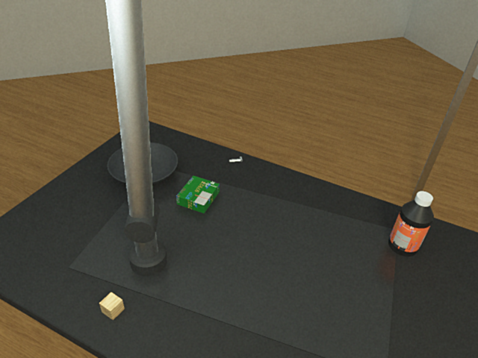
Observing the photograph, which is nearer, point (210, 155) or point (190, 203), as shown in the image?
point (190, 203)

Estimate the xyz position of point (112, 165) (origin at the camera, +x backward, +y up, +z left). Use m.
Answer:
(-1.020, 0.032, 0.314)

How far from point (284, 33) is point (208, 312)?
11.859ft

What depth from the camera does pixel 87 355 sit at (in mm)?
1604

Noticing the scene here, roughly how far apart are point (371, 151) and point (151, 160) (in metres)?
2.022

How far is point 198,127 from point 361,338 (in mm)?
2316

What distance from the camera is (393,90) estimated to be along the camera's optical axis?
3.462 meters

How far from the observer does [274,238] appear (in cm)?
89.0

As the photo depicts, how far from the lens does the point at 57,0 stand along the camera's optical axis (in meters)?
3.090

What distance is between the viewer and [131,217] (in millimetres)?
721

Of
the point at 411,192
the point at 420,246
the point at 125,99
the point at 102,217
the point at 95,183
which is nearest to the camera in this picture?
the point at 125,99

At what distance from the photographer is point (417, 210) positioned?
803 millimetres

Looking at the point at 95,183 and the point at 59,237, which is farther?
the point at 95,183

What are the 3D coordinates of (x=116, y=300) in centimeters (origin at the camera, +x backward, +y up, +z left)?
(-72.5, -21.6, 21.7)

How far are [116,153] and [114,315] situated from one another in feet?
1.488

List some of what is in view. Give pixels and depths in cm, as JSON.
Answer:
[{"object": "box", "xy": [198, 194], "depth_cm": 94.8}]

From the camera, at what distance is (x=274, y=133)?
2.872m

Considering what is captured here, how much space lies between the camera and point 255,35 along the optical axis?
12.575ft
